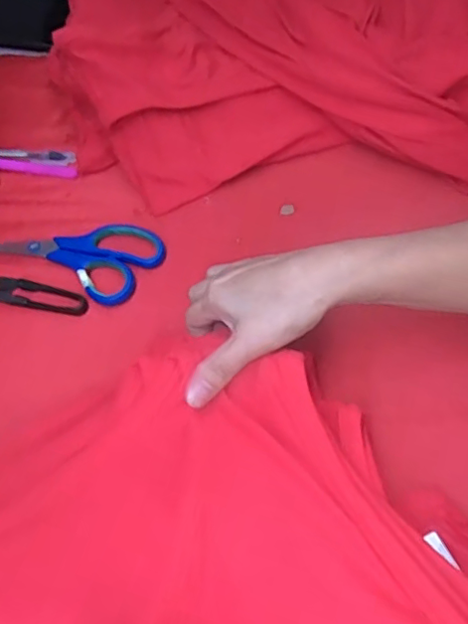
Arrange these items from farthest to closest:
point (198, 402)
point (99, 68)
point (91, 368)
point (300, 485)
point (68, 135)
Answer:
point (68, 135), point (99, 68), point (91, 368), point (198, 402), point (300, 485)

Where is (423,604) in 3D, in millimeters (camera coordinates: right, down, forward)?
(92, 142, 280)

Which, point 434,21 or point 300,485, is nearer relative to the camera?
point 300,485

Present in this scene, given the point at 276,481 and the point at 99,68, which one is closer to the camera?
the point at 276,481

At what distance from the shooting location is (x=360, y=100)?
480 millimetres

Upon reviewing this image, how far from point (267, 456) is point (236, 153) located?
0.918ft

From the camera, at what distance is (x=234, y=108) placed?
51.1 cm

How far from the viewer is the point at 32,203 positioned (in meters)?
0.529

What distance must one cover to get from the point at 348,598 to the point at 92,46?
45.4 cm

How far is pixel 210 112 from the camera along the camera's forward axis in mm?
507

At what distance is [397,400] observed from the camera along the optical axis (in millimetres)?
398

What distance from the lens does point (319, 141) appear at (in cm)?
50.6

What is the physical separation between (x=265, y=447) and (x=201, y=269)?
0.180 metres

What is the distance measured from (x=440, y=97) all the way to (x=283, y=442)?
12.67 inches

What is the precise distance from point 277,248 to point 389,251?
15.3cm

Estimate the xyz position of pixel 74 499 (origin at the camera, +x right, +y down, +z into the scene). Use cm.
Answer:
(-9.7, 11.4, 36.4)

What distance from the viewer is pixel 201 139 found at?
0.505m

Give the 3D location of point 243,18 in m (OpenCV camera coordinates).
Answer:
(0.009, -0.272, 0.522)

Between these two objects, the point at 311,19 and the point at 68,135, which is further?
the point at 68,135

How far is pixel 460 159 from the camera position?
469 millimetres

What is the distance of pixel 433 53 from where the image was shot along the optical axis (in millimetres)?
496

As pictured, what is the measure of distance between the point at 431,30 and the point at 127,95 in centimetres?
28.3

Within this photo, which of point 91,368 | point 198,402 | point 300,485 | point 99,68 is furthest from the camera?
point 99,68
